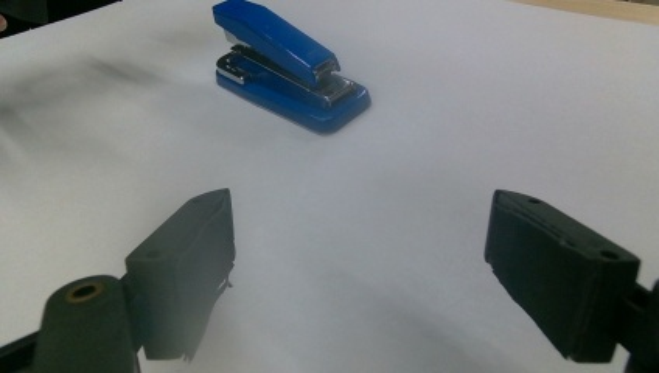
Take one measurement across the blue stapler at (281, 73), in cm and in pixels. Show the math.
True size ≈ 5.5 cm
Edges: (266, 106), (302, 33)
Size in the image = √((302 - 266)² + (106 - 33)²) = 81 px
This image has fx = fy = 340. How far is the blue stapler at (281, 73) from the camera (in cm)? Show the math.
Distance from the camera = focal length · true size / size in the image = 340 · 5.5 / 81 = 23.1 cm
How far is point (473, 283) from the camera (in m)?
0.14
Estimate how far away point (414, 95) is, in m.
0.24
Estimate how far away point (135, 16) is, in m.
0.43
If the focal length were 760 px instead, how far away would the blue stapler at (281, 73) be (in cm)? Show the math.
Distance from the camera = focal length · true size / size in the image = 760 · 5.5 / 81 = 51.6 cm
